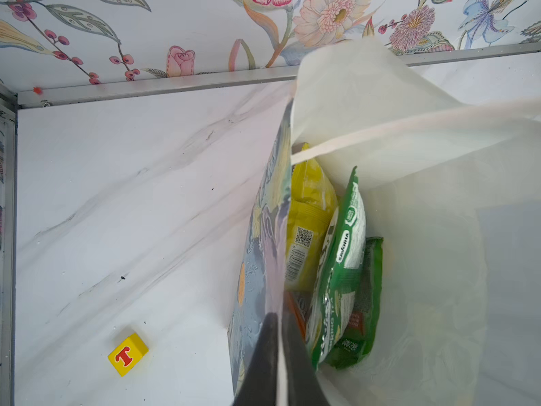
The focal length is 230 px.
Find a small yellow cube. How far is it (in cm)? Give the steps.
Location: (130, 352)
Edges: (119, 345), (136, 363)
Apparent span = sqrt((136 - 119)**2 + (363 - 345)**2) = 25 px
True span ~ 2.9 cm
Distance from the camera = focal length * true span / apparent span = 230 * 2.9 / 25 = 26.7 cm
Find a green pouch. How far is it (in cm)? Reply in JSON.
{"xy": [372, 269], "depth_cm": 23.9}
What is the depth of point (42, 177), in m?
0.325
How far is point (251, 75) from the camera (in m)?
0.432
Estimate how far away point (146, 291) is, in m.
0.310
